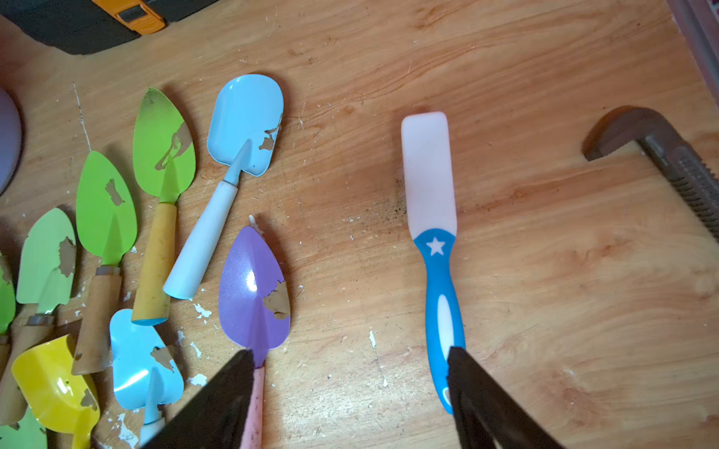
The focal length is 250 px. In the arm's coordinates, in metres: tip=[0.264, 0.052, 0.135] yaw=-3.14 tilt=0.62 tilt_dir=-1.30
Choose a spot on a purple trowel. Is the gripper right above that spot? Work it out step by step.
Purple trowel: pixel (253, 287)
Where the gripper would land: (379, 303)
Offset right in the image ≈ -0.113 m
Offset up in the image ≈ 0.009 m
Image right, in the arm's axes = (cos(yaw), sin(yaw)) = (cos(-3.14), sin(-3.14)) = (-1.000, -0.002)
Image up, in the arm's axes = (-sin(yaw), cos(yaw)) = (0.002, -1.000)
Move = offset right * image right + offset up * image up = -0.113 * (-1.000, -0.002) + 0.009 * (0.002, -1.000) = (0.113, -0.009) m
New position = tip + move = (0.264, 0.052) + (0.113, -0.009) = (0.377, 0.043) m
Length of the move = sqrt(0.113^2 + (-0.009)^2) = 0.113 m
Lined up (within 0.02 m)? 0.113 >= 0.02, so no
